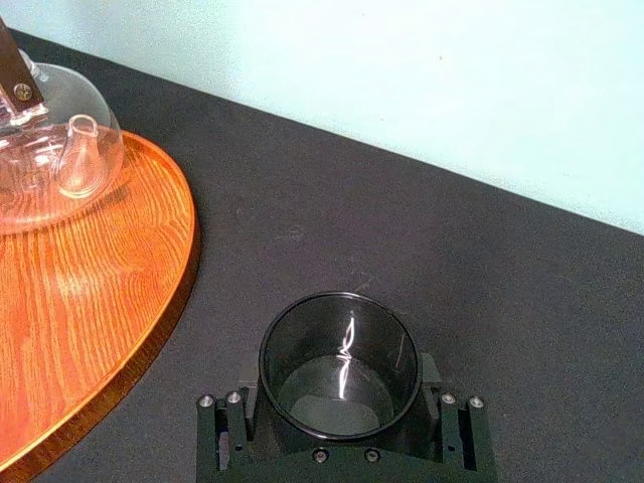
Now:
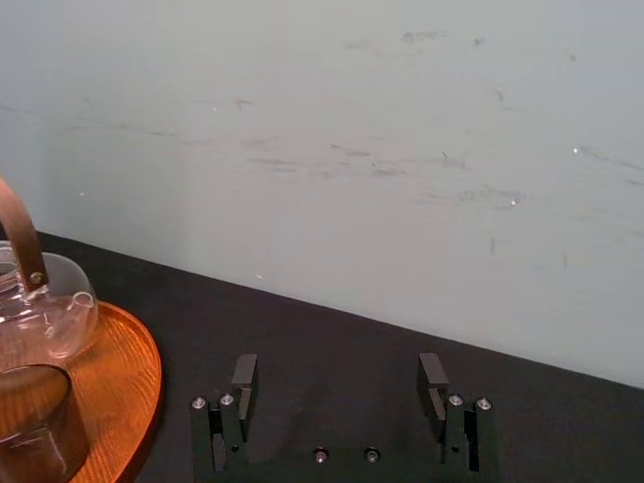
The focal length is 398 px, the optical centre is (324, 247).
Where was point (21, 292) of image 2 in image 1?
[10, 111]
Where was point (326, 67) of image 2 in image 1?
out of view
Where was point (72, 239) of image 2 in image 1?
[107, 59]
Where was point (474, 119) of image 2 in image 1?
out of view
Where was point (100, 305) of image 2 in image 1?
[126, 137]
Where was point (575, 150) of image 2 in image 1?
out of view
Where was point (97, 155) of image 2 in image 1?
out of view
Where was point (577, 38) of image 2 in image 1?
out of view
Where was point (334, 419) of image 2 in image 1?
[405, 301]
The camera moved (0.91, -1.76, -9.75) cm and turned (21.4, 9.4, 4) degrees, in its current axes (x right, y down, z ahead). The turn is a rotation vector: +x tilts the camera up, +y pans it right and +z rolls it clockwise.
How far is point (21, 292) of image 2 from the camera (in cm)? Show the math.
In image 1: (10, 111)
Lens distortion: small
With the camera's turn undone = (10, 111) rotated by (-21.4, -9.4, -4) degrees = (-97, 283)
Disparity in x = -97 − 21 = -118 px
Pixels from centre = -97 − 324 = -421 px
Depth = (focal length × move right − pixels from centre × move ahead) ÷ disparity = (398 × 0.91 − (-421) × (-9.75)) ÷ (-118) = (362.18 − 4104.75) ÷ (-118) = -3742.57 ÷ (-118) = 31.7 cm
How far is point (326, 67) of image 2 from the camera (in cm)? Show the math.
In image 1: out of view, so can't triangulate
Estimated depth ≈ 36.7 cm
